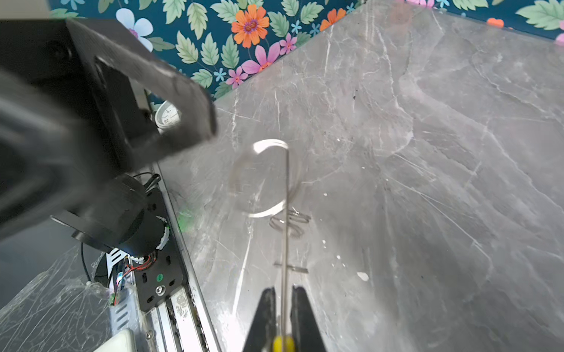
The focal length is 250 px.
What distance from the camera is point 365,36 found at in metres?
0.587

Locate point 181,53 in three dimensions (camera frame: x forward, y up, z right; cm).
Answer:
(57.8, 27.3, -23.6)

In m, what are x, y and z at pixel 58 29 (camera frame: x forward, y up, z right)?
(0.098, 0.056, -0.090)

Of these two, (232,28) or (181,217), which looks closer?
(181,217)

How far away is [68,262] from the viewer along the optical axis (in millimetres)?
450

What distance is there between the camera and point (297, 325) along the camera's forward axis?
0.078 meters

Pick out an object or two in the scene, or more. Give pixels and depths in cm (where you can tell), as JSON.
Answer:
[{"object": "keyring", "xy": [291, 227]}, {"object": "tabletop", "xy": [451, 173], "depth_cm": 35.9}]

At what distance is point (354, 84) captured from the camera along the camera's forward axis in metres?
0.506

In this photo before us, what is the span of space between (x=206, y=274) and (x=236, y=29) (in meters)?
0.531

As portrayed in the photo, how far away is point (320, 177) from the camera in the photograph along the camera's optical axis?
1.354ft

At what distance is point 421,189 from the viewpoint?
1.173 ft

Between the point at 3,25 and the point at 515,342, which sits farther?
the point at 515,342

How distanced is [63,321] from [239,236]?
0.284 m

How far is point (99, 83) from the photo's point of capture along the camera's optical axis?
0.104m

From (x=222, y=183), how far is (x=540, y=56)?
59.4 centimetres

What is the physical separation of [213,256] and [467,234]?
0.341 meters

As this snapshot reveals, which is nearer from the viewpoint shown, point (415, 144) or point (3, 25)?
point (3, 25)

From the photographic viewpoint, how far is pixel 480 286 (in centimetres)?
28.5
